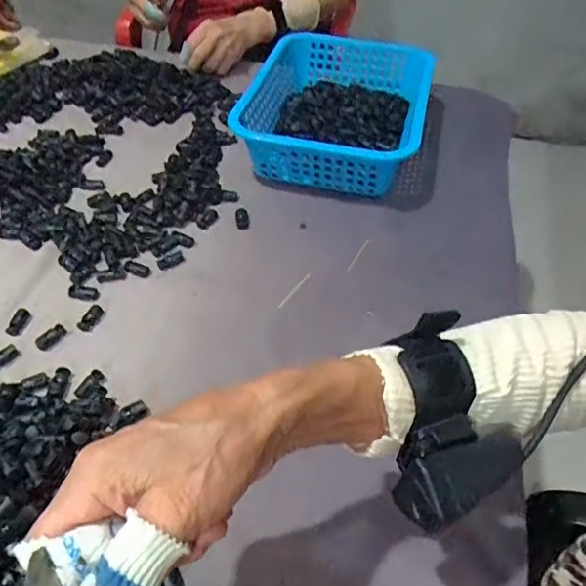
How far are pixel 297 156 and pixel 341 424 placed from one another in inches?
16.90

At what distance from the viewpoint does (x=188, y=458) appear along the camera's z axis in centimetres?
22.1

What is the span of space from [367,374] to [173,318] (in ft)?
1.01

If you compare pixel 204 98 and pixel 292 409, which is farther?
pixel 204 98

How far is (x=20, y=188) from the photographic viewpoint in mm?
649

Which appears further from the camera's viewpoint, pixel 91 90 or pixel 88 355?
pixel 91 90

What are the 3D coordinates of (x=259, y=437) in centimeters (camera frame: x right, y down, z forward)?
(-1.4, 6.1, 23.4)

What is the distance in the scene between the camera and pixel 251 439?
0.23 m

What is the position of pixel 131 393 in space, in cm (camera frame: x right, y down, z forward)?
(-13.9, 8.6, 47.4)

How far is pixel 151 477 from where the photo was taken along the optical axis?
217 mm

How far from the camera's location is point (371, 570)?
376mm

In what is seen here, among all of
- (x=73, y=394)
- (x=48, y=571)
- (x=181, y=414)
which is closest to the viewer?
(x=48, y=571)

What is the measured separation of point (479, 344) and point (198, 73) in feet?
2.31

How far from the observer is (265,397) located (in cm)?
24.4

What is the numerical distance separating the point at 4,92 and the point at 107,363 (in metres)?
0.52

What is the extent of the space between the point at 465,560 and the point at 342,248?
0.44 m

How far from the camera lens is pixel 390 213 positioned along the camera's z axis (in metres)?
0.66

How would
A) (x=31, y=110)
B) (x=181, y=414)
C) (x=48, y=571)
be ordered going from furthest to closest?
(x=31, y=110)
(x=181, y=414)
(x=48, y=571)

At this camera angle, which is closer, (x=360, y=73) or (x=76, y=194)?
(x=76, y=194)

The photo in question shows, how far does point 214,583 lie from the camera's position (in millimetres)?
377

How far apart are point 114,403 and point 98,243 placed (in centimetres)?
20.5

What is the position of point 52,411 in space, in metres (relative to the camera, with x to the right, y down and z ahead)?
(-0.192, 0.095, 0.439)

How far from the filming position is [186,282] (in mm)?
567
